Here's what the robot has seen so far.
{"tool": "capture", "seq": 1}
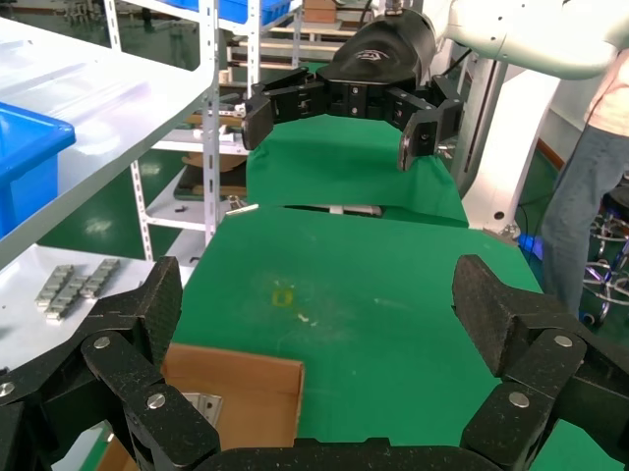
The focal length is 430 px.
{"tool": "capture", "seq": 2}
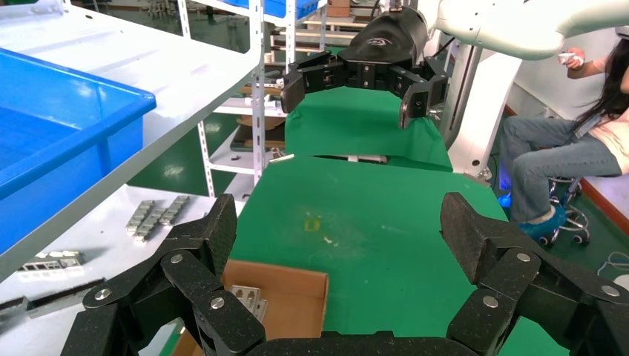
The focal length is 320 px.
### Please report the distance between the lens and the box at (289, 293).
Roughly 0.54 meters from the viewpoint.

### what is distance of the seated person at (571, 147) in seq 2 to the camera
1.58 meters.

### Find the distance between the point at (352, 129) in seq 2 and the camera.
The point at (352, 129) in seq 2 sits about 1.35 meters away.

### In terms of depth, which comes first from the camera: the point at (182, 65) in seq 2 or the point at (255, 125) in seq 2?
It's the point at (182, 65) in seq 2.

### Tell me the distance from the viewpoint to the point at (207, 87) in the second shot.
Close to 0.54 meters.

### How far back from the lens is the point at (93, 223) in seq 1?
Close to 2.18 meters.

